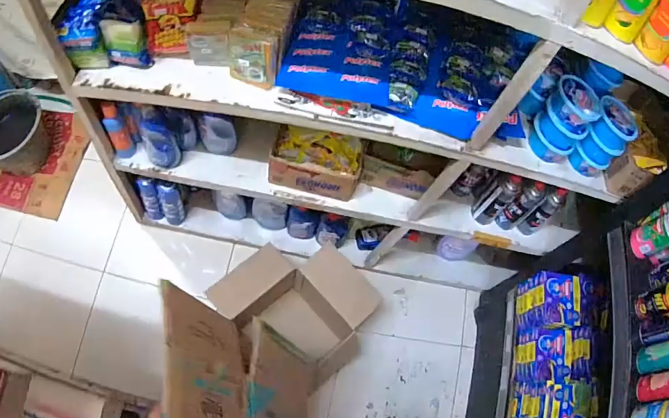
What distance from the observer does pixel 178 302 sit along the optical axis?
538 mm

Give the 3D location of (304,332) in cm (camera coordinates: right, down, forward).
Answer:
(-7.5, 33.2, 112.4)

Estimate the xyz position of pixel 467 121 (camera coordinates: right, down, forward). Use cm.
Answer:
(25.2, -16.0, 76.4)

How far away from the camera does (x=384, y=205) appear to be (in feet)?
3.514

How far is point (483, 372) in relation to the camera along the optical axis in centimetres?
125.6

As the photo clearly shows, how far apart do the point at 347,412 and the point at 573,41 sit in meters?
1.164

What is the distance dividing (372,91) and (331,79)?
76mm

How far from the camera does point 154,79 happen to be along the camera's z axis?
74.4 centimetres

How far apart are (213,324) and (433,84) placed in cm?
57.1

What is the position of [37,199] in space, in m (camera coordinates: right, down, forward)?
(-1.131, -0.038, 1.360)

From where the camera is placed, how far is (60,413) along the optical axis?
639 mm

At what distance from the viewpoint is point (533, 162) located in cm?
79.3

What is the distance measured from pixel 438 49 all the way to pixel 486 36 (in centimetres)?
13.1

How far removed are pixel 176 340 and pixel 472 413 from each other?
111.7 cm

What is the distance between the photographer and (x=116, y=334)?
1.247 meters

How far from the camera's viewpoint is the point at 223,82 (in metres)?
0.763

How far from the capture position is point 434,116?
0.757 metres
